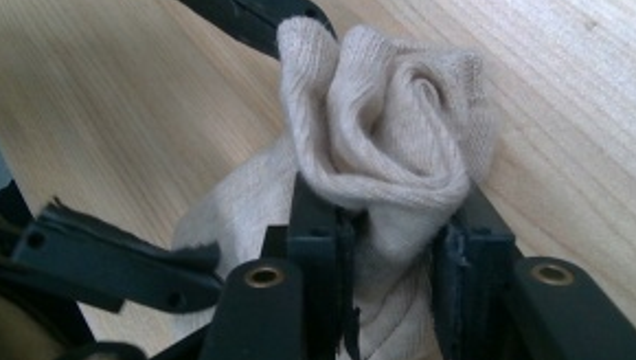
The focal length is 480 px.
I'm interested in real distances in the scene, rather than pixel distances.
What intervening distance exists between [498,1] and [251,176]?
0.267 ft

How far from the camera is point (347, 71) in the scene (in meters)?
0.086

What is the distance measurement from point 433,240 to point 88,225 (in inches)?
2.55

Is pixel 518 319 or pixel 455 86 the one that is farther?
pixel 455 86

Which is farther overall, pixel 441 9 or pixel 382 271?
pixel 441 9

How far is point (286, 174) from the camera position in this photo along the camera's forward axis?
0.093m

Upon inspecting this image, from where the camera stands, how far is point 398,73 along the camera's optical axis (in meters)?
0.087

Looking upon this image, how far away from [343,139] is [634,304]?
0.072 metres

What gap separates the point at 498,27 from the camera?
0.121 meters

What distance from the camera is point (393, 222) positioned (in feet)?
0.254

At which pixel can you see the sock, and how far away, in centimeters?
[382,159], 7.9 centimeters

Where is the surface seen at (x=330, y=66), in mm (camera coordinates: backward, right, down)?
(-88, 2, -21)

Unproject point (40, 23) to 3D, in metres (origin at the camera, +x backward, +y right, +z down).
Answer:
(-0.192, -0.111, -0.063)

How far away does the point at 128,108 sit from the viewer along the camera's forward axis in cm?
16.4

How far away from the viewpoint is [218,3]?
104 millimetres

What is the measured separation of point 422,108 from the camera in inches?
3.27

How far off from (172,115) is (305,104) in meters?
0.085

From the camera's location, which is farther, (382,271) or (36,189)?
(36,189)
